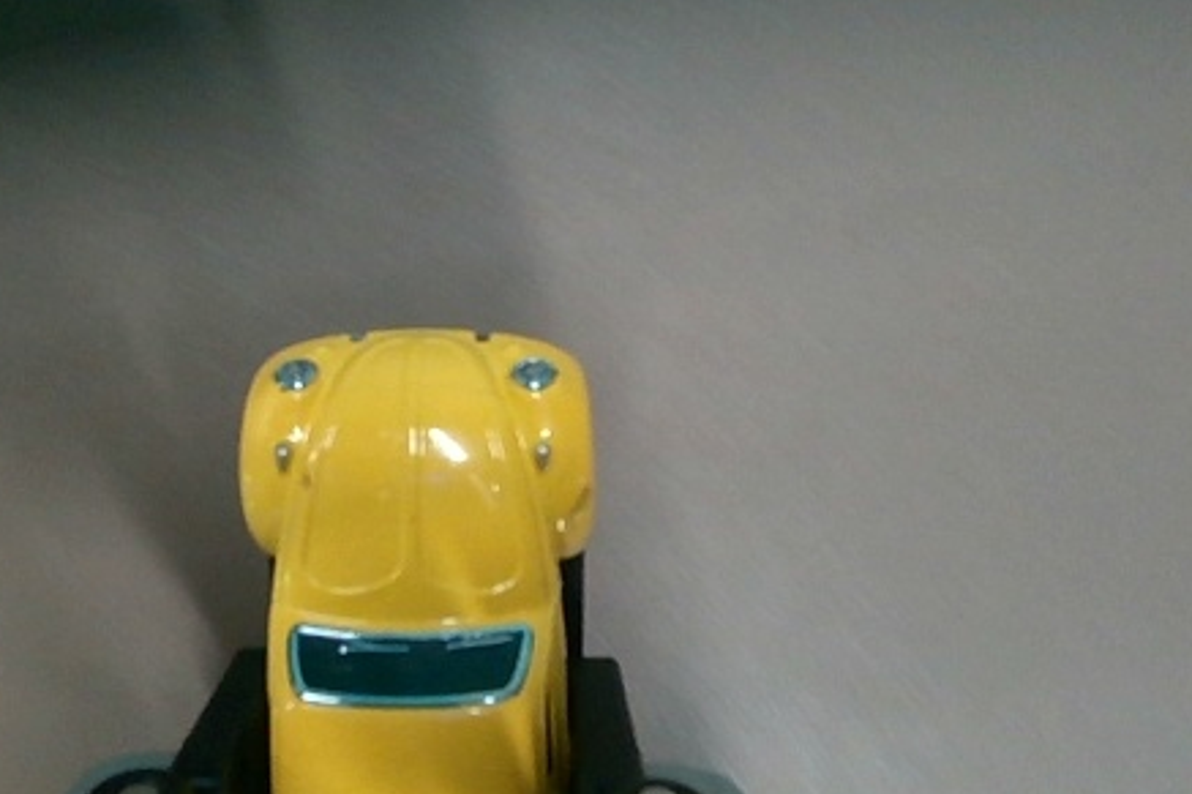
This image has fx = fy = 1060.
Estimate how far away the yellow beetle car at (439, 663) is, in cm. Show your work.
Real size ≈ 3.8 cm
Endpoints: (268, 663), (565, 663)
Apparent size = 565 - 268 = 297 px
Depth = focal length · real size / apparent size = 1060 · 3.8 / 297 = 13.6 cm
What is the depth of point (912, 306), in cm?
17.4
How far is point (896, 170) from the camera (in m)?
0.170
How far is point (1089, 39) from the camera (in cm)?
16.8
